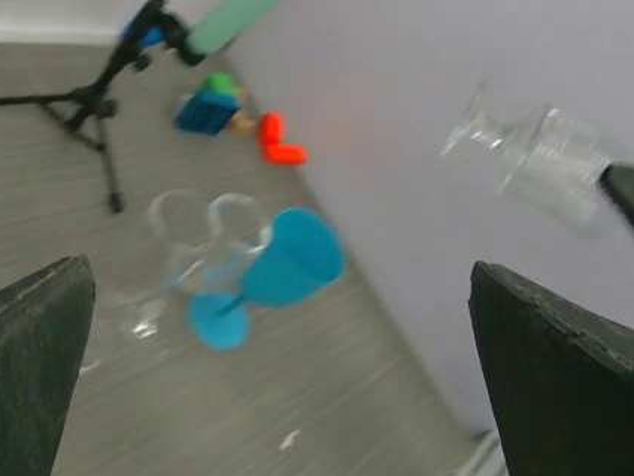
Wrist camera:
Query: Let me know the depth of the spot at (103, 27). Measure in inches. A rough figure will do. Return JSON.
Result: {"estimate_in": 34}
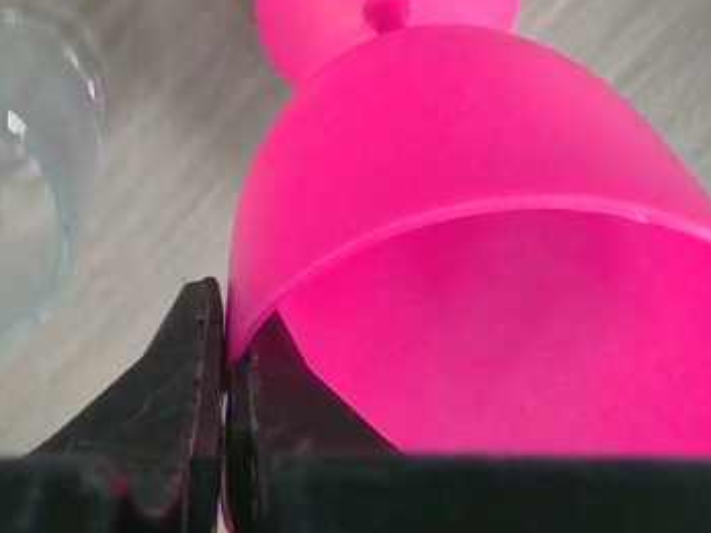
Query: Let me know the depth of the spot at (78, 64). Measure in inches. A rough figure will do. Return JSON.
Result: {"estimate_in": 11}
